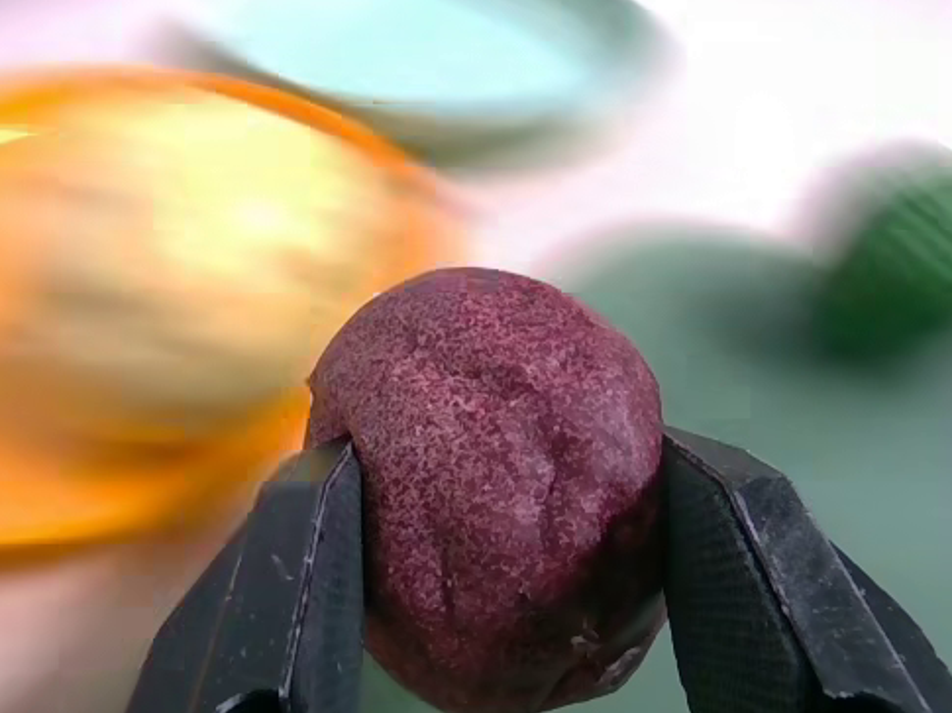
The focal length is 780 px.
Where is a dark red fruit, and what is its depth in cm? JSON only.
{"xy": [497, 486], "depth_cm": 8.9}
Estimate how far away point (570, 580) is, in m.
0.09
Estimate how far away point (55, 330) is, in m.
0.15
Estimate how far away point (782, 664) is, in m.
0.06
